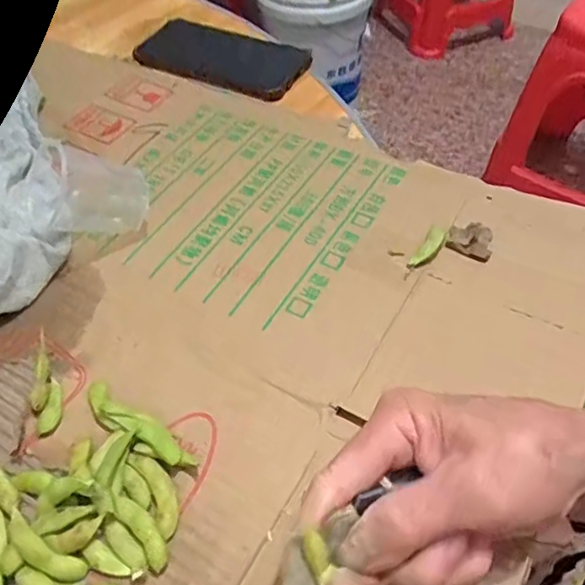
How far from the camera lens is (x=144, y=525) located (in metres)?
0.30

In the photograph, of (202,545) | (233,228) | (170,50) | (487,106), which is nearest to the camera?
(202,545)

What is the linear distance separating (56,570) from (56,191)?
10.15 inches

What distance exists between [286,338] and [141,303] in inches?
3.96

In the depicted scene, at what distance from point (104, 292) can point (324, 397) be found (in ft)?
0.54

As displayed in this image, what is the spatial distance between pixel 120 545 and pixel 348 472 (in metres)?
0.13

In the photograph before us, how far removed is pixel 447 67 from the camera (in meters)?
1.70

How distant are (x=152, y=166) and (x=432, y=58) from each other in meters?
1.42

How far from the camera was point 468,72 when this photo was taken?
1.68 m

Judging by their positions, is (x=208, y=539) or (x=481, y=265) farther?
(x=481, y=265)

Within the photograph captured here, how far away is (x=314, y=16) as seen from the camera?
1.38m

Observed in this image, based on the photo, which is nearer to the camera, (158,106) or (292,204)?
(292,204)

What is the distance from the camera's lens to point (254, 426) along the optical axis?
13.39 inches

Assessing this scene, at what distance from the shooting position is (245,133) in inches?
19.73

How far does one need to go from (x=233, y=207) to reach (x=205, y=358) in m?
0.13

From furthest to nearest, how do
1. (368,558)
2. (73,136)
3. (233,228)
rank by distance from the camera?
1. (73,136)
2. (233,228)
3. (368,558)

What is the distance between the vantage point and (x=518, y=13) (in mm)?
1907

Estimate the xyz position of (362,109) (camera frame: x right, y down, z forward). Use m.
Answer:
(0.188, -0.496, 1.618)

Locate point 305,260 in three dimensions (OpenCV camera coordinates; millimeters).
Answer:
(9, -22, 412)

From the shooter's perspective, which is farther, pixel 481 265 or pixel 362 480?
pixel 481 265

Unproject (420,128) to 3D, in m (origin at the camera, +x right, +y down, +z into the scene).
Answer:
(0.345, -0.443, 1.614)

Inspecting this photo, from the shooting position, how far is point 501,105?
1.62m

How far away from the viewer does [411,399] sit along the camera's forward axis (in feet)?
0.85
